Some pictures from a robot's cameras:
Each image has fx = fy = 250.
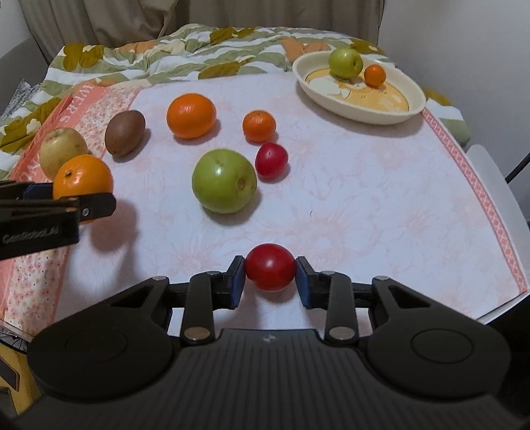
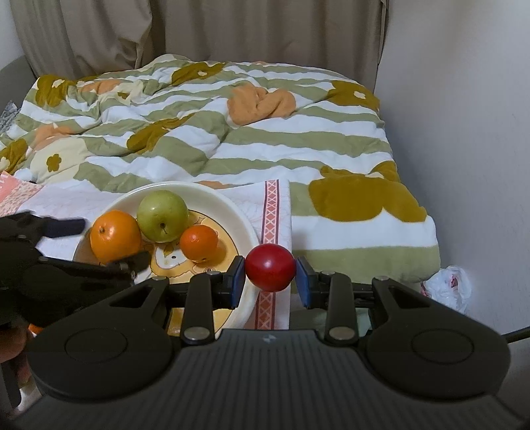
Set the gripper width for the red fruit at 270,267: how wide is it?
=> 2.9 cm.
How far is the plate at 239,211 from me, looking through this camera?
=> 24.2 cm.
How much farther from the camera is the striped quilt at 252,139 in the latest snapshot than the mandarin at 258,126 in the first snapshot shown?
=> 42.7 cm.
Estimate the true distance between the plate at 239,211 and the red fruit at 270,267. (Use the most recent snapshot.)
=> 11.8 cm.
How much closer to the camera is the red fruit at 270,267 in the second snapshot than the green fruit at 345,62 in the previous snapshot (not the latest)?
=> 18.9 cm.
